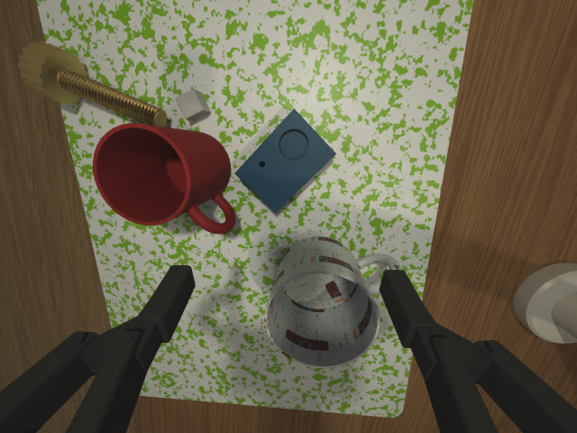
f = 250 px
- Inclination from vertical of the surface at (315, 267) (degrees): 0
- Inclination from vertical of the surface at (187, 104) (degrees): 90
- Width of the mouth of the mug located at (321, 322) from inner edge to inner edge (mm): 93
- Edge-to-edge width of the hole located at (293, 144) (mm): 27
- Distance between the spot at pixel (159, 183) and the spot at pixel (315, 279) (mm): 199
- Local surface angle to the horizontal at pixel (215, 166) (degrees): 90
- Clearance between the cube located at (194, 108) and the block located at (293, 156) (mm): 63
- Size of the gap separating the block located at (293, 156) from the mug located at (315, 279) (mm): 46
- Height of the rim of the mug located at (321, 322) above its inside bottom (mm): 79
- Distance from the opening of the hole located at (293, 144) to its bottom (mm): 7
